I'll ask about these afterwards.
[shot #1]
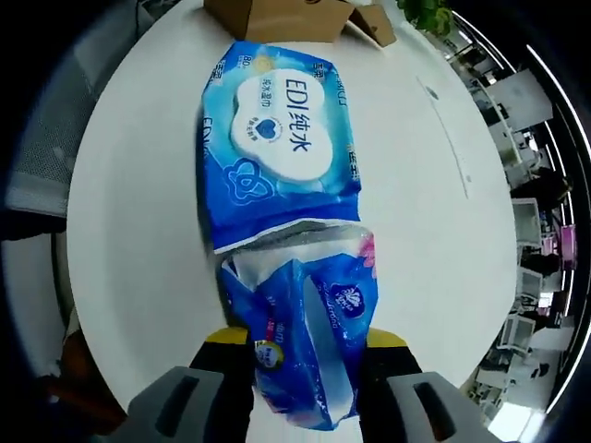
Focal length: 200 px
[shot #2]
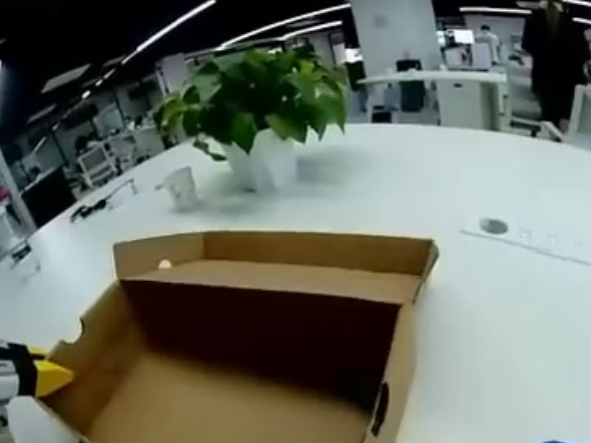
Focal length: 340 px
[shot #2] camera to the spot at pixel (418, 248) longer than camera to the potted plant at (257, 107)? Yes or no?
No.
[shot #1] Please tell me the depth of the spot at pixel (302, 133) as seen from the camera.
That's 122 mm.
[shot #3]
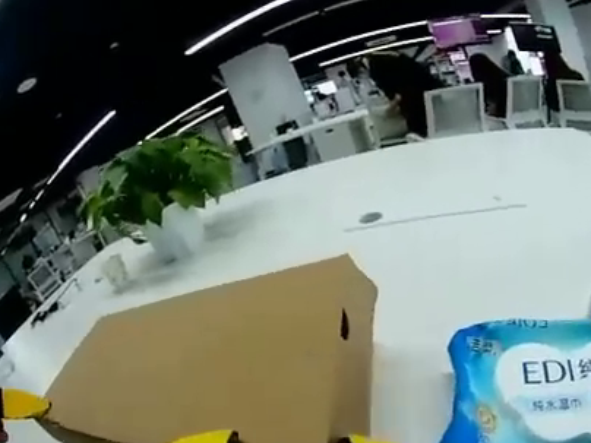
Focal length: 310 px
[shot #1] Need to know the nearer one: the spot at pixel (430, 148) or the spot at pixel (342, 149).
Pretty sure it's the spot at pixel (342, 149).
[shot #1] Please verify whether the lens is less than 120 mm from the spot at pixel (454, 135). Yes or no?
No.
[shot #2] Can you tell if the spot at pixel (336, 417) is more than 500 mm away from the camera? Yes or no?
No.
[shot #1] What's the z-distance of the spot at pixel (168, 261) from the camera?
About 118 mm.
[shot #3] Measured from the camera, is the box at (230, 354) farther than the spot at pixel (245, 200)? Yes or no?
No.
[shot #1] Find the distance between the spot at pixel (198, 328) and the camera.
Looks like 120 mm.
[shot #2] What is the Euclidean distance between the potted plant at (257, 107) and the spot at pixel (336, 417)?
roughly 521 mm
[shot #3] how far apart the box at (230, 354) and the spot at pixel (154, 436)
62 mm
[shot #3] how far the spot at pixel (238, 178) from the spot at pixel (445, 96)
It's about 3861 mm.
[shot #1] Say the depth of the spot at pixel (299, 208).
Around 113 mm.
